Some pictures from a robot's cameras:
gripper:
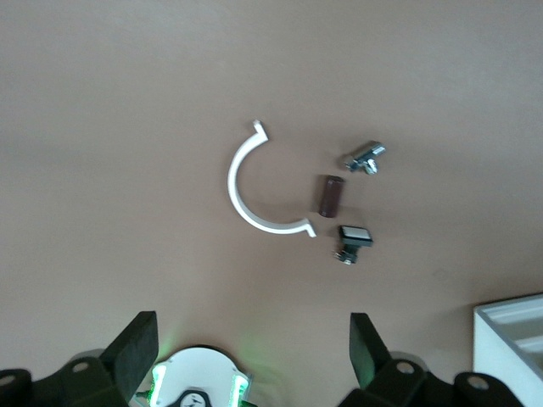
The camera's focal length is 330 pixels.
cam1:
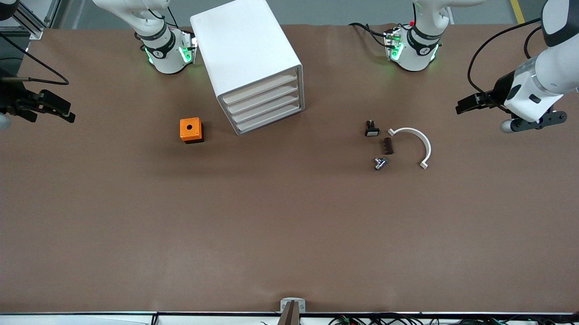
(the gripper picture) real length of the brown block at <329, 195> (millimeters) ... 64
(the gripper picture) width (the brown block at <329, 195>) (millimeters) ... 31
